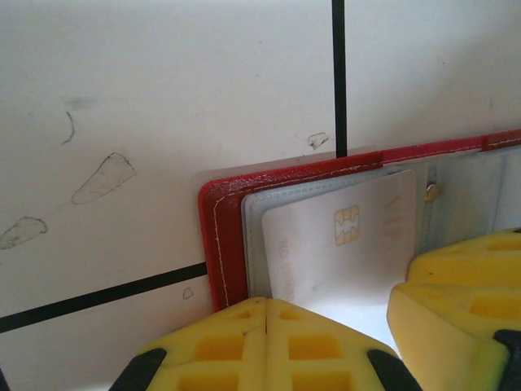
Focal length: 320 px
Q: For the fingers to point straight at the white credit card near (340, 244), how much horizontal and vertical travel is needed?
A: right by 2.3 centimeters, up by 1.7 centimeters
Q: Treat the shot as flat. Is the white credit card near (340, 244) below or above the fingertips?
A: above
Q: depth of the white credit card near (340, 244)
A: approximately 9.6 centimeters
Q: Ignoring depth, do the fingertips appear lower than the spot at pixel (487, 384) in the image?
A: no
